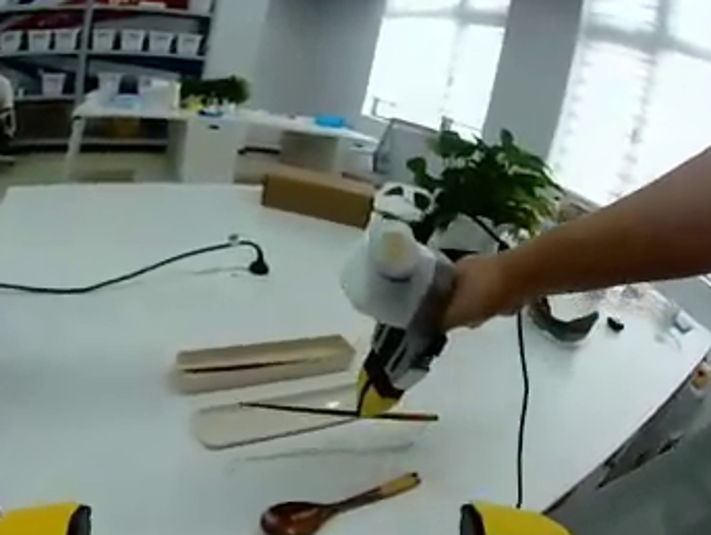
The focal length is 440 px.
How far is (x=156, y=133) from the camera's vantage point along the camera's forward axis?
4.872 meters

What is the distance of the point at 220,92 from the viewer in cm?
345.8

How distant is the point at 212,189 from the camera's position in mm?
1230

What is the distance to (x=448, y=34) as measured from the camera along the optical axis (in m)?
3.868

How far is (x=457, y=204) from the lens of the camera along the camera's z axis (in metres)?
1.148

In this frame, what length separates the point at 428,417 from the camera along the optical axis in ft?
1.733

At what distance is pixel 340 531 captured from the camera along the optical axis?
34.9 cm

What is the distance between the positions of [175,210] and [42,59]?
5.446 m

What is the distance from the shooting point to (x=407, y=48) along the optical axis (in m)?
4.372

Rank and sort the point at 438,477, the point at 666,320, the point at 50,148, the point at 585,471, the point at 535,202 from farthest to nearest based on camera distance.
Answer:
the point at 50,148
the point at 666,320
the point at 535,202
the point at 585,471
the point at 438,477

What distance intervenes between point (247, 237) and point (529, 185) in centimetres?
75.8

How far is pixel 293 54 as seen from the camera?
577.4cm

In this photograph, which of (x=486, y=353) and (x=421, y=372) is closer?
(x=421, y=372)

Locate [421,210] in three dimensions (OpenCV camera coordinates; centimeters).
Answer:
(17.6, -15.1, 114.3)

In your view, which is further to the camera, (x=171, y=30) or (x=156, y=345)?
(x=171, y=30)

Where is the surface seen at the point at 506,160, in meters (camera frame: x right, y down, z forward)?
(0.415, -0.293, 1.123)

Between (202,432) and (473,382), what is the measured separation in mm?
408

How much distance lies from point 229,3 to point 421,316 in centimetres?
621.4

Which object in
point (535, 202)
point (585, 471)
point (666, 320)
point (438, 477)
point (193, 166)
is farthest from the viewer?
point (193, 166)

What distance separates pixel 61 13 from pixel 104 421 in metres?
6.190

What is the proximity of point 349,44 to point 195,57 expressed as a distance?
2.022 m

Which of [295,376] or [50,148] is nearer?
[295,376]

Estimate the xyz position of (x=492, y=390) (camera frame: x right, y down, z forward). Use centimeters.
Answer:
(21.3, 18.2, 63.1)
